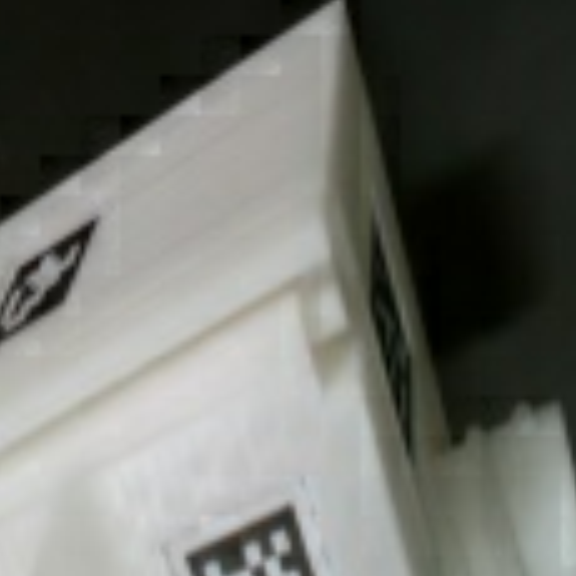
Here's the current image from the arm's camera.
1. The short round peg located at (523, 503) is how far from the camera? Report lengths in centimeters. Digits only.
14.8
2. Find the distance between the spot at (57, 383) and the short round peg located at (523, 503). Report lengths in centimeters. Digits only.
8.4
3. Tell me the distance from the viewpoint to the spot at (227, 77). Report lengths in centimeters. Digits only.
16.8
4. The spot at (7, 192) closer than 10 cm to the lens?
No.
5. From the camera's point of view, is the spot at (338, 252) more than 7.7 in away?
No.
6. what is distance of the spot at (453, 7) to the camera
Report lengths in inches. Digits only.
6.3
